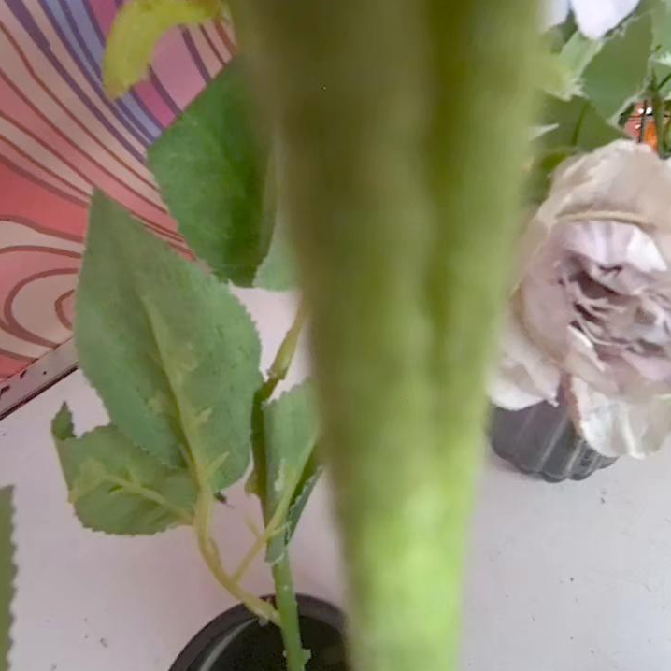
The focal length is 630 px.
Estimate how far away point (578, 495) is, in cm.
41.0
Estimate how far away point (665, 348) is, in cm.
13.6
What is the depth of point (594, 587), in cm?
38.6
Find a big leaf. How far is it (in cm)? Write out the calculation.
Pixel: (164, 333)
Opposite edges: (108, 413), (211, 277)
Size in pixels = sqrt((211 - 108)^2 + (413 - 277)^2) = 171 px
Physical size ≈ 4.7 cm
Distance from the camera = focal length * physical size / size in pixels = 630 * 4.7 / 171 = 17.3 cm
